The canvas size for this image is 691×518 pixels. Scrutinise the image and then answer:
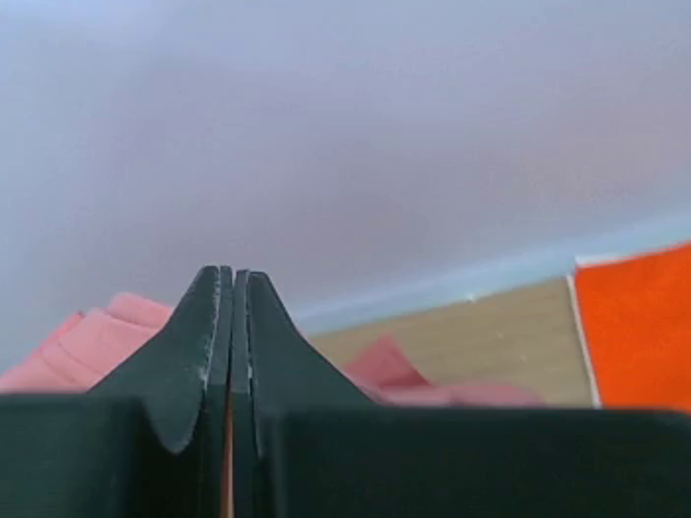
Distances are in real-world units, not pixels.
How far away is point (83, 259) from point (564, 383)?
0.522 m

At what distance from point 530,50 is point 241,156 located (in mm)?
285

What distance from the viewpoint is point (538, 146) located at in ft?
2.480

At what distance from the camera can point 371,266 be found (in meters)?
0.871

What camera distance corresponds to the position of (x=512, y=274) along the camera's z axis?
846mm

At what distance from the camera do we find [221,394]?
0.088m

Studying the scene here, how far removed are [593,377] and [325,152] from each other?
0.314 meters

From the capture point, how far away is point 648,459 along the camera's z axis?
3.6cm

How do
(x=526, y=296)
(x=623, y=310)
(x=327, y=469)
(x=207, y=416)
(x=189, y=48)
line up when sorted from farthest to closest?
(x=526, y=296)
(x=623, y=310)
(x=189, y=48)
(x=207, y=416)
(x=327, y=469)

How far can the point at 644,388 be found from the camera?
0.679m

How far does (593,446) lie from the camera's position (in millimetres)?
36

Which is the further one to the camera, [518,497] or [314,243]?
[314,243]

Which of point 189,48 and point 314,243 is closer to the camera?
point 189,48

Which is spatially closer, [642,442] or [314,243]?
[642,442]

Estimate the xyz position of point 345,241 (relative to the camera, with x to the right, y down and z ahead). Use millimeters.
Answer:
(-2, -20, 843)

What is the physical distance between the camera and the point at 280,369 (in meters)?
0.096

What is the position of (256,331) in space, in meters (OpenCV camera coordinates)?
(-0.013, 0.010, 0.110)

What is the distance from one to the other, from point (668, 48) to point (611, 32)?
0.054 metres

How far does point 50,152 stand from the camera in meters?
0.746

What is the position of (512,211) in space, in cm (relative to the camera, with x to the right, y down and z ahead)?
(16.9, -5.0, 81.5)

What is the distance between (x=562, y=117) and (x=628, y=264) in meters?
0.151

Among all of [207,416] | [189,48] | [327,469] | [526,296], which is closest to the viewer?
[327,469]

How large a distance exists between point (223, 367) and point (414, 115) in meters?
0.650
